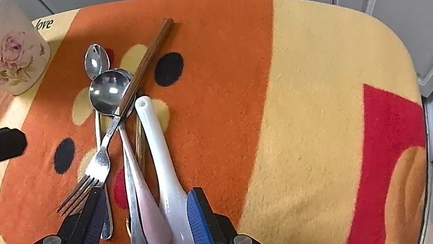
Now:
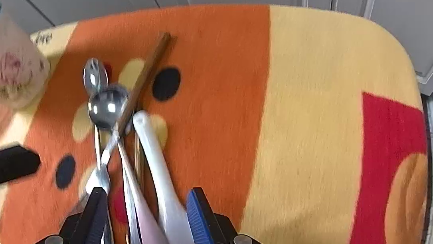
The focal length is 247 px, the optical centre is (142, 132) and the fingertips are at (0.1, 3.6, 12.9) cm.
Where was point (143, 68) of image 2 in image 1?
[146, 53]
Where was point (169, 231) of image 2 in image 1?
[170, 216]
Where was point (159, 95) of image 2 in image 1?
[161, 80]
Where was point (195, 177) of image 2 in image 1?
[197, 163]
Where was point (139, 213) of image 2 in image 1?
[140, 197]
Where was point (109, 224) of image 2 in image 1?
[108, 208]
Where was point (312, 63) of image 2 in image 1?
[314, 55]
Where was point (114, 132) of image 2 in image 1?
[115, 117]
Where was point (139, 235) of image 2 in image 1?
[139, 218]
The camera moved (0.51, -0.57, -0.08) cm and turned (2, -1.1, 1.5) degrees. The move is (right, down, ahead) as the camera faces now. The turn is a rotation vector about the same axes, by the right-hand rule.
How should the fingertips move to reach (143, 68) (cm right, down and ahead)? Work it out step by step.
In image 1: (146, 53)
Lens distortion: small
Without the rotation = (146, 53) rotated by (-2, 1.1, -1.5) degrees = (149, 62)
Disparity in x = 149 - 143 = 6 px, too small to triangulate
Estimated depth: about 22.9 cm
Right of the camera: about 0.1 cm
Down from the camera: about -6.1 cm
Offset = (right, down, depth) - fingertips = (0.1, -6.1, 22.9) - (0.1, 3.6, 12.9) = (0.0, -9.7, 10.0) cm
Between the fingers? no
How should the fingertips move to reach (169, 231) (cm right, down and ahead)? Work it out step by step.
In image 1: (170, 216)
Lens distortion: small
Without the rotation = (170, 216) rotated by (-2, 1.1, -1.5) degrees = (178, 225)
Disparity in x = 178 - 169 = 9 px, too small to triangulate
Estimated depth: about 15.7 cm
Right of the camera: about 1.9 cm
Down from the camera: about 6.7 cm
Offset = (right, down, depth) - fingertips = (1.9, 6.7, 15.7) - (0.1, 3.6, 12.9) = (1.8, 3.1, 2.8) cm
Between the fingers? no
